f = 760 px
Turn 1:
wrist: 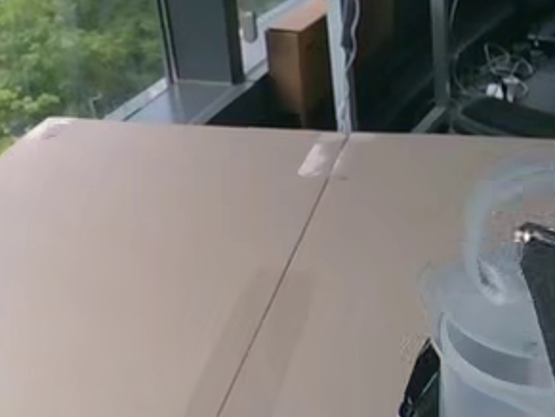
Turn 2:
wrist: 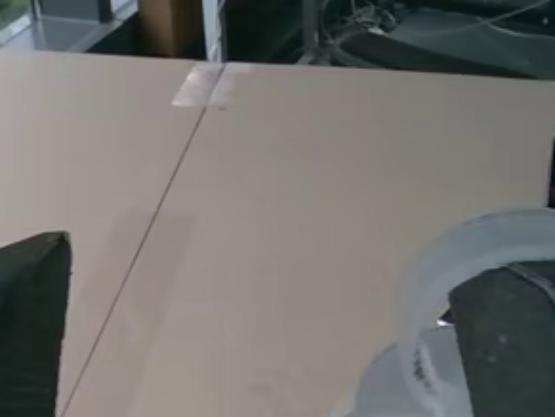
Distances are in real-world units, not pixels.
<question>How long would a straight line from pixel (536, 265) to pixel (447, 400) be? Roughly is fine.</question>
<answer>around 3 cm</answer>
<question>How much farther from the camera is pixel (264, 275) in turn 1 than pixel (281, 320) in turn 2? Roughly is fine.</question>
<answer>15 cm</answer>
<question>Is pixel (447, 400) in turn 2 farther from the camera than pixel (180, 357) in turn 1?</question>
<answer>no</answer>
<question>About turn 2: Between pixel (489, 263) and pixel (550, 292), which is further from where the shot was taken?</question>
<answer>pixel (489, 263)</answer>
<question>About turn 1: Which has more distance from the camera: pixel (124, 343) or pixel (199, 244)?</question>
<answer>pixel (199, 244)</answer>
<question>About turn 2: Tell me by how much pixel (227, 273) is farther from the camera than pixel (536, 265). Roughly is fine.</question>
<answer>around 39 cm</answer>
